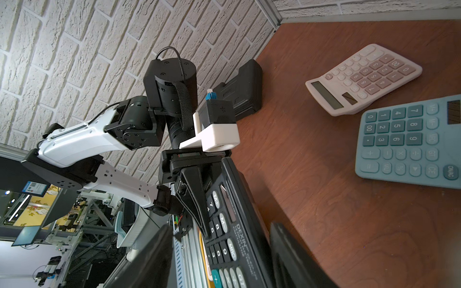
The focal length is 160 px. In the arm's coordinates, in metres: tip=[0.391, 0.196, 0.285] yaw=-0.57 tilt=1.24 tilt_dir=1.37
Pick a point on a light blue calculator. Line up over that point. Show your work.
Light blue calculator: pixel (409, 143)
Going straight down, the gripper lands at: (248, 237)
Gap right in the picture ≈ 0.126 m
Gap up in the picture ≈ 0.122 m
Picture right, in the arm's axes = (cos(yaw), sin(yaw)) = (cos(-0.57), sin(-0.57)) = (0.842, -0.540)
Picture up, in the arm's axes = (-sin(yaw), cos(yaw)) = (0.540, 0.842)
Move = gap right × picture right + gap up × picture up = 0.126 × (0.842, -0.540) + 0.122 × (0.540, 0.842) = (0.172, 0.035) m
New position = tip + move = (0.391, 0.196) + (0.172, 0.035) = (0.563, 0.231) m
Distance to move = √(0.172² + 0.035²) = 0.176 m
Lined up before moving (within 0.02 m)? 0.176 ≥ 0.02, so no
